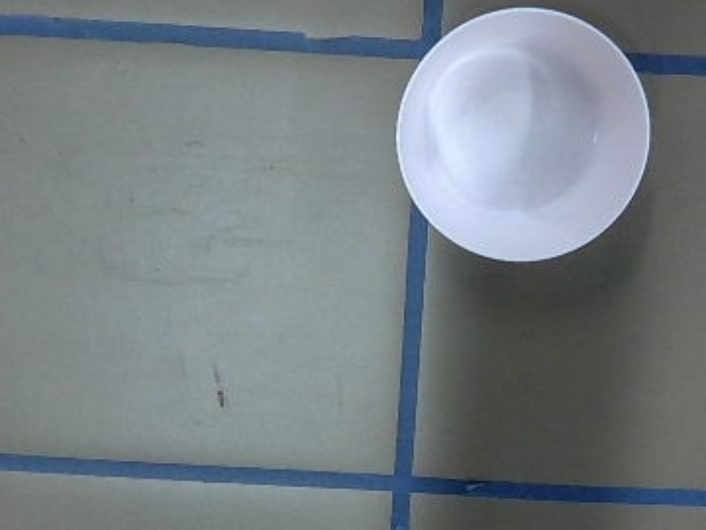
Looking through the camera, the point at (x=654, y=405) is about 49.1cm away.
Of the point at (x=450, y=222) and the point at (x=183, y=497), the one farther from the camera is the point at (x=183, y=497).
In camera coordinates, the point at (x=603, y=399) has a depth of 49.2cm.
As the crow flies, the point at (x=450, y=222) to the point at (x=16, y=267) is 23.5cm.
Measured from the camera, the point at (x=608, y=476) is 50.2cm away.
